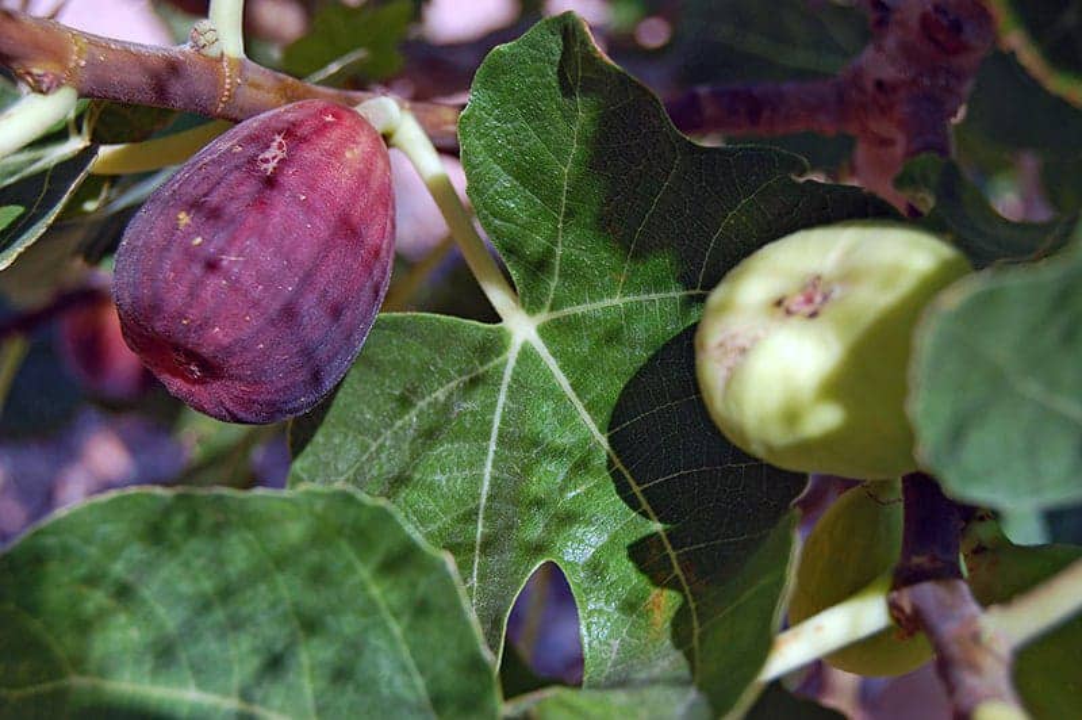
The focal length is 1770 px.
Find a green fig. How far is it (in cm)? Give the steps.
Pixel: (852, 570)
Endpoints: (848, 490), (868, 674)
Apparent size = √((868 − 848)² + (674 − 490)²) = 185 px
True size ≈ 3.8 cm
Distance from the camera = focal length × true size / apparent size = 1770 × 3.8 / 185 = 36.4 cm
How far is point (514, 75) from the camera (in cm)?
38.4
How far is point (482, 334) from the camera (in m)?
0.40
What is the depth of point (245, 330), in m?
0.35
